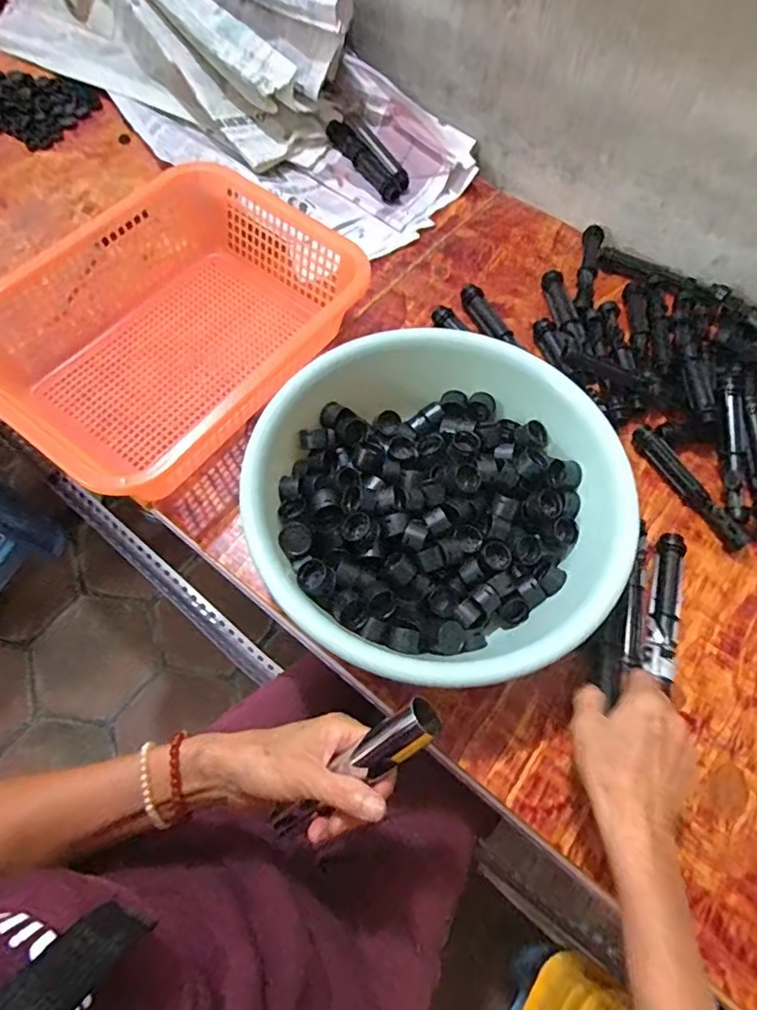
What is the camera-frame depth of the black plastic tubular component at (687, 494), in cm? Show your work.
Opposite edges: (635, 429), (744, 547)
Real size across the line of sight ≈ 15.4 cm
Size in the image = √((744 - 635)² + (547 - 429)²) = 161 px
Focal length ≈ 560 px
Distance = focal length × real size / size in the image = 560 × 15.4 / 161 = 53.6 cm
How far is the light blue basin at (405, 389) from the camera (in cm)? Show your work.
Opposite edges: (238, 508), (638, 508)
Real size across the line of sight ≈ 34.3 cm
Size in the image = 638 - 238 = 400 px
Distance = focal length × real size / size in the image = 560 × 34.3 / 400 = 48.0 cm
